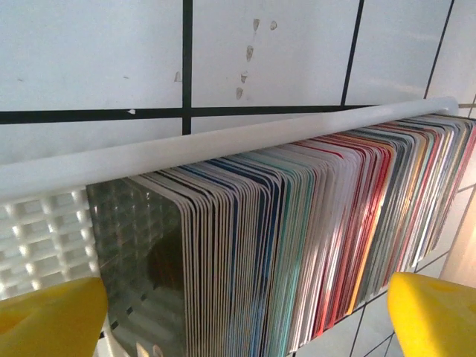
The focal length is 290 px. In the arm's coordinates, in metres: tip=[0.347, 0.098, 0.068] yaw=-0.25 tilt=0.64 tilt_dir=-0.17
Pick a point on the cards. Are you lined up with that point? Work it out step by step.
Cards: pixel (297, 238)
Where the gripper would land if lowered vertically: (244, 290)
Error right in the image: about 0.021 m
Error up in the image: about 0.012 m
Image right, in the arm's axes = (cos(yaw), sin(yaw)) = (cos(-0.25), sin(-0.25)) = (0.969, -0.247)
Image up, in the arm's axes = (-sin(yaw), cos(yaw)) = (0.247, 0.969)
Move = error right * image right + error up * image up = 0.021 * (0.969, -0.247) + 0.012 * (0.247, 0.969) = (0.023, 0.006) m
Goal = tip + move = (0.347, 0.098) + (0.023, 0.006) = (0.370, 0.104) m
Length of the move = sqrt(0.023^2 + 0.006^2) = 0.024 m
Lined up (within 0.02 m)? 0.024 >= 0.02, so no
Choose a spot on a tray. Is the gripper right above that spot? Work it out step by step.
Tray: pixel (223, 145)
Where the gripper would land if lowered vertically: (244, 290)
Error right in the image: about 0.003 m
Error up in the image: about 0.043 m
Image right, in the arm's axes = (cos(yaw), sin(yaw)) = (cos(-0.25), sin(-0.25)) = (0.969, -0.247)
Image up, in the arm's axes = (-sin(yaw), cos(yaw)) = (0.247, 0.969)
Move = error right * image right + error up * image up = 0.003 * (0.969, -0.247) + 0.043 * (0.247, 0.969) = (0.014, 0.041) m
Goal = tip + move = (0.347, 0.098) + (0.014, 0.041) = (0.361, 0.139) m
Length of the move = sqrt(0.014^2 + 0.041^2) = 0.043 m
Lined up (within 0.02 m)? 0.043 >= 0.02, so no
